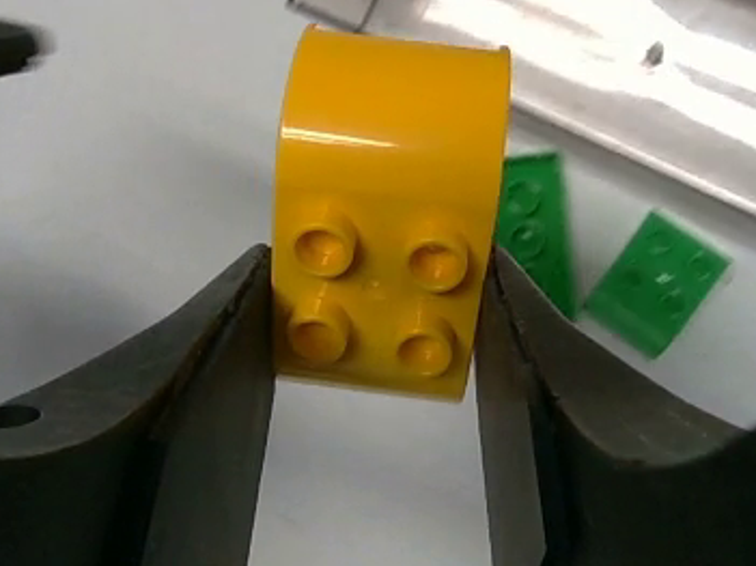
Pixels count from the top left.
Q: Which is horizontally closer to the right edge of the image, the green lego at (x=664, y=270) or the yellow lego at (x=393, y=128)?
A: the green lego
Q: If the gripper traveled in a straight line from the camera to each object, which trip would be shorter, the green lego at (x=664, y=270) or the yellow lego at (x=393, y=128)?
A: the yellow lego
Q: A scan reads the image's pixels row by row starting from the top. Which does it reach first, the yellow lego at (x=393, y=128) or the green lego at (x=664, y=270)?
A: the yellow lego
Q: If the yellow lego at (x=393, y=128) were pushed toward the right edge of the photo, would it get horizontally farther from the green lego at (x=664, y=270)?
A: no
